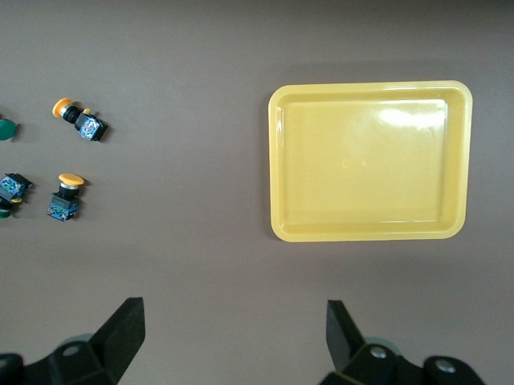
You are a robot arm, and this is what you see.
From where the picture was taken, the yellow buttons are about 54.4 cm away.
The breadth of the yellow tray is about 33.9 cm.
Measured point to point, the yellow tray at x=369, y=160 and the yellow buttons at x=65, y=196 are 54.1 cm apart.
